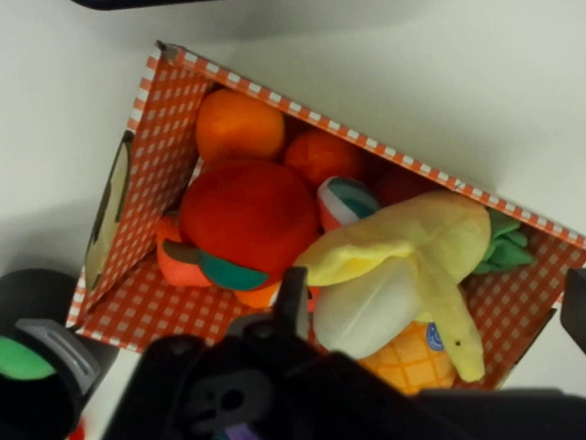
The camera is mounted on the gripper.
1. From where this photo was taken, how far away is the spot at pixel 136,374?
a. 0.381 m
b. 0.103 m
c. 0.159 m
d. 0.246 m
b
2. The banana plushie @ 456,231 — depth?
a. 0.390 m
b. 0.603 m
c. 0.253 m
c
3. If I'm looking through this camera, how far away is the orange plush @ 407,365?
a. 0.450 m
b. 0.195 m
c. 0.296 m
d. 0.129 m
c
4. For the log: distance between the banana plushie @ 456,231 and the orange plush @ 407,365?
a. 0.098 m
b. 0.047 m
a
